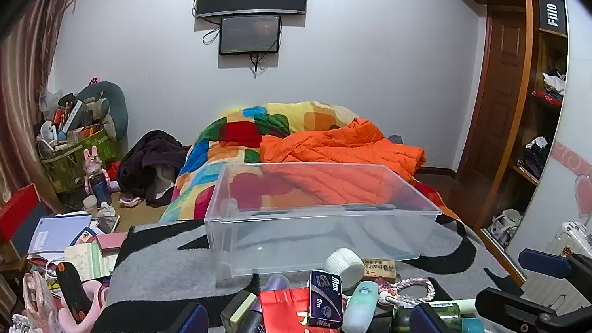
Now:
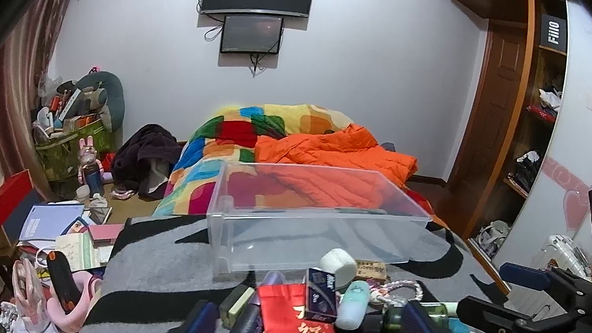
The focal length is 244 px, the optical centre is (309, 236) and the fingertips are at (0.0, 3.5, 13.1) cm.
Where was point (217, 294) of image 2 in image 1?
[219, 301]
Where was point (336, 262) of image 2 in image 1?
[342, 263]
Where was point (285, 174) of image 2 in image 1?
[291, 172]
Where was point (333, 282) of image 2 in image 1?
[338, 284]
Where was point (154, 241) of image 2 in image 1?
[157, 249]
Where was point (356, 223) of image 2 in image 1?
[364, 220]
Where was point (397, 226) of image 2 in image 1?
[406, 221]
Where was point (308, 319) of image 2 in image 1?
[312, 325]
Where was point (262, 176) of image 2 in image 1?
[268, 176]
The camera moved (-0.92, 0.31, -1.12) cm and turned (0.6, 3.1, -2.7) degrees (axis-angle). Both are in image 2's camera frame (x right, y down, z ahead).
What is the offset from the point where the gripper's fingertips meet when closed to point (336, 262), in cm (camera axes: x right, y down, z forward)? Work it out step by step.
Same point in image 1: (342, 263)
Lens distortion: small
With the camera's turn undone = (342, 263) rotated by (-0.6, -3.1, 2.7) degrees = (327, 267)
Parallax in x = 327 - 336 = -9 px, too small to triangulate
Estimated depth: about 23.9 cm
Right of the camera = (x - centre x) * depth / focal length = (336 - 309) * 23.9 / 244 = 2.6 cm
Down from the camera = (y - centre y) * depth / focal length = (262 - 236) * 23.9 / 244 = 2.5 cm
From the fingertips = (right, down, depth) - fingertips = (2.6, 2.5, 23.9) - (0.0, 3.5, 13.1) = (2.6, -1.0, 10.8) cm
If I closed now, would that point be between the fingertips? no
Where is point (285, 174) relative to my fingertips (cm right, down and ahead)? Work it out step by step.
Same point in image 1: (291, 172)
Lens distortion: small
With the camera's turn undone = (291, 172) rotated by (-0.6, -3.1, 2.7) degrees = (281, 173)
Parallax in x = 281 - 285 = -4 px, too small to triangulate
Estimated depth: about 36.2 cm
Right of the camera: about -3.7 cm
Down from the camera: about -9.4 cm
From the fingertips = (right, down, depth) - fingertips = (-3.7, -9.4, 36.2) - (0.0, 3.5, 13.1) = (-3.7, -12.9, 23.1) cm
If I closed now, would that point be between the fingertips? no
